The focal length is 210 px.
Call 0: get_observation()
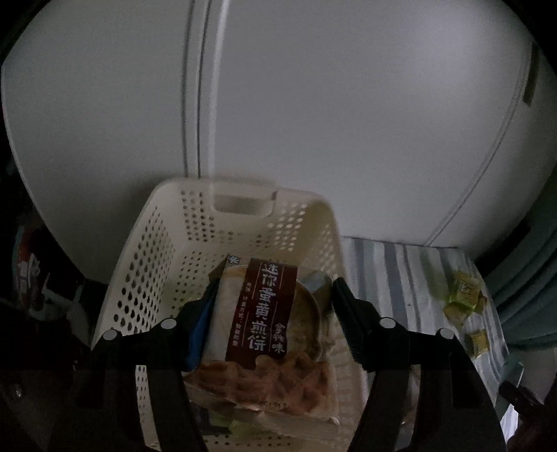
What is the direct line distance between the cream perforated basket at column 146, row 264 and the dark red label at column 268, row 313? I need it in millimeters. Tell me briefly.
About 154 mm, straight-line.

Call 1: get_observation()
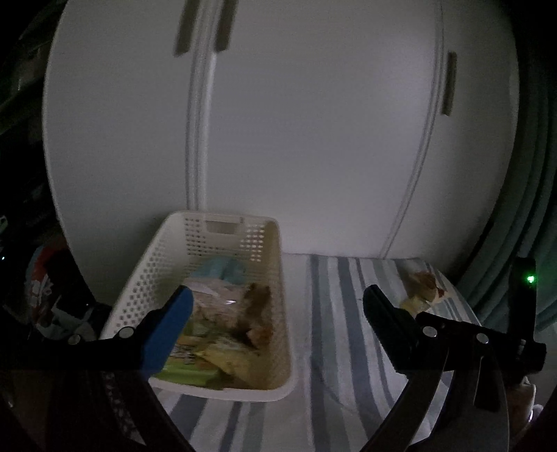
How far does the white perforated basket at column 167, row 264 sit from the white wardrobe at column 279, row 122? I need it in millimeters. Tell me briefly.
My estimate is 303 mm.

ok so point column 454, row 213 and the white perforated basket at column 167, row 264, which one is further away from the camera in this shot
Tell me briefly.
That would be point column 454, row 213.

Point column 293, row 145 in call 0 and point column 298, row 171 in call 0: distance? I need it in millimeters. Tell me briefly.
Straight line: 37 mm.

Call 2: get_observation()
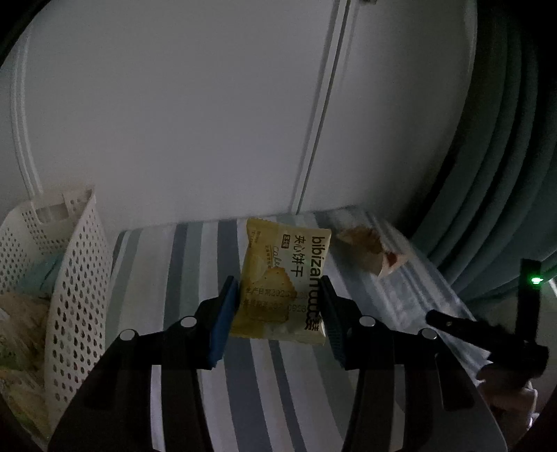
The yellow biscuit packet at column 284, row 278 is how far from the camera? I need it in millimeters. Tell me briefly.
Its depth is about 110 mm.

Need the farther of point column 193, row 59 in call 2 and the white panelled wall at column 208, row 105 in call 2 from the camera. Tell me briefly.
My answer is the white panelled wall at column 208, row 105 in call 2.

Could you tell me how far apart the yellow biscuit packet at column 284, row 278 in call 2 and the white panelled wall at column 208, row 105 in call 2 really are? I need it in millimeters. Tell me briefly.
About 235 mm apart.

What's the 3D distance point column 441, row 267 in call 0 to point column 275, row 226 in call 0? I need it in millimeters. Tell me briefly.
They're about 364 mm apart.

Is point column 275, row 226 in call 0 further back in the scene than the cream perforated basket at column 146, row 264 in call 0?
Yes

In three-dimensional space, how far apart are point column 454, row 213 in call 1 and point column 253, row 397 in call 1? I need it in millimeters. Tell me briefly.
628 mm

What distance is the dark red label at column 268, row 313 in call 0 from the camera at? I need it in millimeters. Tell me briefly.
That's 96 mm.

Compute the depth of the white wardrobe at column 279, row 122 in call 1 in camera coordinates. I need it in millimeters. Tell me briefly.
About 325 mm.

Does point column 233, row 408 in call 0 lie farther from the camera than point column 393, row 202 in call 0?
No

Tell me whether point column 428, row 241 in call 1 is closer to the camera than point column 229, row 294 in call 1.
No

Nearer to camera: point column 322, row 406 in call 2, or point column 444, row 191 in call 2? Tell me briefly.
Point column 322, row 406 in call 2, it seems.

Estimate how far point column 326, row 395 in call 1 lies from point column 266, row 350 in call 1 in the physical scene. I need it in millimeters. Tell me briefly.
Just about 116 mm.

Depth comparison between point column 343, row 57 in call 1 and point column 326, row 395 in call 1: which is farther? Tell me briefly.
I think point column 343, row 57 in call 1.

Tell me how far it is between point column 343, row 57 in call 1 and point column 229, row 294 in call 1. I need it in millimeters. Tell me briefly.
404 mm

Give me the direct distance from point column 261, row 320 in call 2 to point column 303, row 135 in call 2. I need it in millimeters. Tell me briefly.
That's roughly 280 mm.

